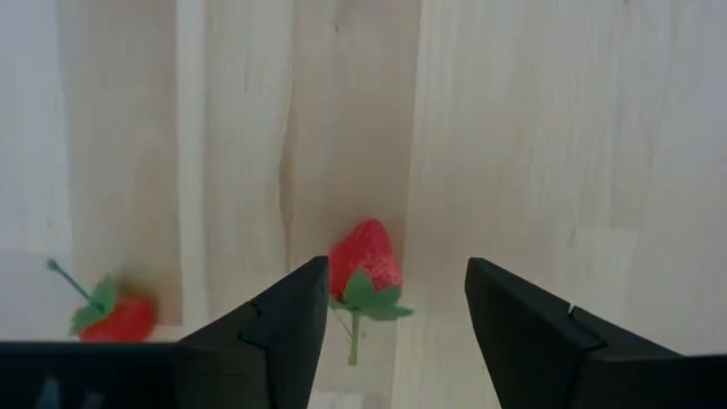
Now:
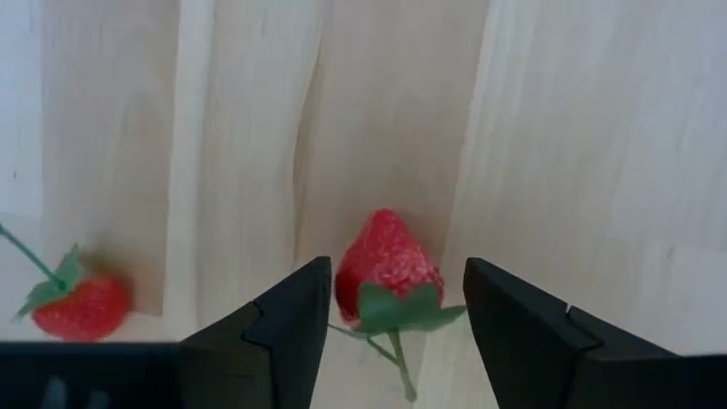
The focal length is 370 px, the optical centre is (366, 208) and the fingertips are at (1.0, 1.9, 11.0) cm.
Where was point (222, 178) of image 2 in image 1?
[223, 203]
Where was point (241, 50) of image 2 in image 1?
[230, 97]
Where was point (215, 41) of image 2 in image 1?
[209, 92]
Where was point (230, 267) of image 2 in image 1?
[235, 277]
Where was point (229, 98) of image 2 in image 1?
[223, 137]
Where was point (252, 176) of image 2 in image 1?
[247, 197]
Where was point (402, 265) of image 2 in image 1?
[383, 262]
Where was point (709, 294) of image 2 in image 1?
[606, 262]
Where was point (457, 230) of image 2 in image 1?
[412, 227]
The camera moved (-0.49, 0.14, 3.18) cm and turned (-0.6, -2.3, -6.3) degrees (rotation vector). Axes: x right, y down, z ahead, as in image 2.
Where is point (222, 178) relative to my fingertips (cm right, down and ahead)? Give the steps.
Match in image 1: (223, 203)
Lens distortion: small
With the camera's turn undone = (223, 203) rotated by (0.6, 2.3, 6.3) degrees = (241, 185)
Parallax in x = 241 − 222 = 19 px
Pixels from centre = 241 − 366 = -125 px
Depth = (focal length × move right − pixels from centre × move ahead) / parallax = (370 × (-0.49) − (-125) × 3.18) / 19 = (-181.3 − (-397.5)) / 19 = 216.2 / 19 = 11.4 cm
Right of the camera = (x − centre x) × depth / focal length = (222 − 366) × 11.4 / 370 = -4.4 cm
Down from the camera = (y − centre y) × depth / focal length = (178 − 208) × 11.4 / 370 = -0.9 cm
Offset = (right, down, depth) − fingertips = (-4.4, -0.9, 11.4) − (1.0, 1.9, 11.0) = (-5.4, -2.8, 0.4) cm
Would closing now pinch that exact spot? no
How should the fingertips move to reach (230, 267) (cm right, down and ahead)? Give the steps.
Match in image 1: (235, 277)
Lens distortion: small
With the camera's turn undone = (235, 277) rotated by (0.6, 2.3, 6.3) degrees = (245, 258)
Parallax in x = 245 − 230 = 15 px
Pixels from centre = 245 − 366 = -121 px
Depth = (focal length × move right − pixels from centre × move ahead) / parallax = (370 × (-0.49) − (-121) × 3.18) / 15 = (-181.3 − (-384.78)) / 15 = 203.48 / 15 = 13.6 cm
Right of the camera = (x − centre x) × depth / focal length = (230 − 366) × 13.6 / 370 = -5.0 cm
Down from the camera = (y − centre y) × depth / focal length = (267 − 208) × 13.6 / 370 = 2.2 cm
Offset = (right, down, depth) − fingertips = (-5.0, 2.2, 13.6) − (1.0, 1.9, 11.0) = (-6.0, 0.3, 2.6) cm
Would closing now pinch that exact spot? no
